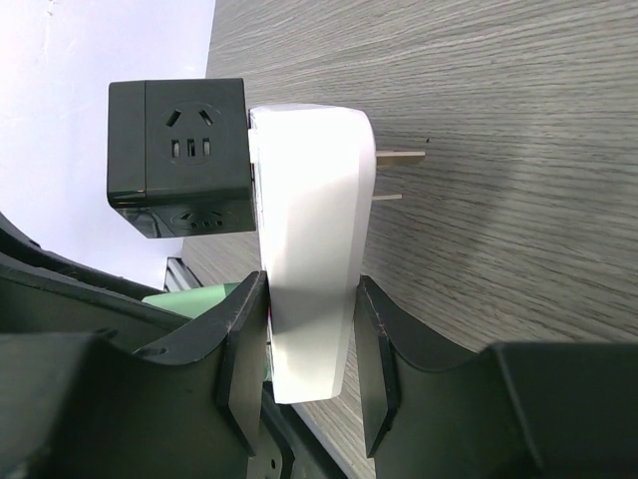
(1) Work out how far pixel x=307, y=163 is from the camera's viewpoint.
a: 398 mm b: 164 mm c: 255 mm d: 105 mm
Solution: d: 105 mm
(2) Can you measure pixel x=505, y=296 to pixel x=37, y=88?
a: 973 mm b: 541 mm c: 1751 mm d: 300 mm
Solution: b: 541 mm
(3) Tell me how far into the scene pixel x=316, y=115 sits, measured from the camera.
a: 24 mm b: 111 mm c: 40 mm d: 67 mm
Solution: b: 111 mm
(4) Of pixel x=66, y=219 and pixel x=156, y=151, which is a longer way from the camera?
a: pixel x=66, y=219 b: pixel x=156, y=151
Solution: a: pixel x=66, y=219
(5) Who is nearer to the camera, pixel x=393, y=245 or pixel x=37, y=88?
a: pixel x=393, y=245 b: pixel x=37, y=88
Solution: a: pixel x=393, y=245
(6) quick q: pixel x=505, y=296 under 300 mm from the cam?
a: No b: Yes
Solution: b: Yes
